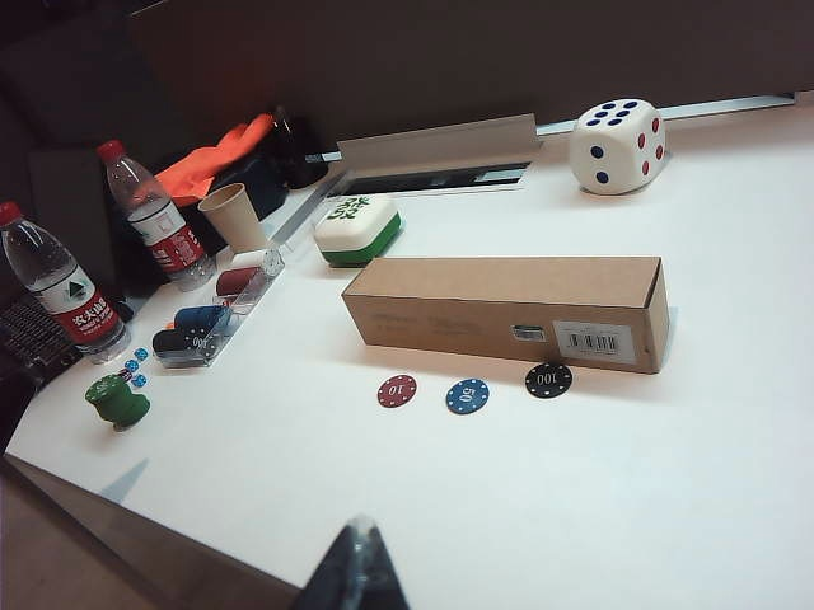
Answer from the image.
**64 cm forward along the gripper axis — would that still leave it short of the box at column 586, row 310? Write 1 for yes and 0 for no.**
0

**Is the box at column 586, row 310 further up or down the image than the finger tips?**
up

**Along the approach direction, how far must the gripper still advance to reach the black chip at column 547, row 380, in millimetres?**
roughly 317 mm

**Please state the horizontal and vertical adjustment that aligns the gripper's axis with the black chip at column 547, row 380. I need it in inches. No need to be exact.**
right: 4 in / down: 9 in

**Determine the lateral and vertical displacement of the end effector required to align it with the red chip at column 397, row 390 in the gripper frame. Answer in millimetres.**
left: 14 mm / down: 269 mm

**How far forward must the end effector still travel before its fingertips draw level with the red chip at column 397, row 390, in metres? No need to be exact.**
roughly 0.35 m

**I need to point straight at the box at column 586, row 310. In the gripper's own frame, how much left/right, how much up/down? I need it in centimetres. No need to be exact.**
right: 13 cm / down: 15 cm

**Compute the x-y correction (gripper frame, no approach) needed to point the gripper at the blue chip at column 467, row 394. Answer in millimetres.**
right: 48 mm / down: 248 mm

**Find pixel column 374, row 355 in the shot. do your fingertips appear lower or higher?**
lower

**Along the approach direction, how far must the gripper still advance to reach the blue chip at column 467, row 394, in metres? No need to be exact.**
roughly 0.32 m

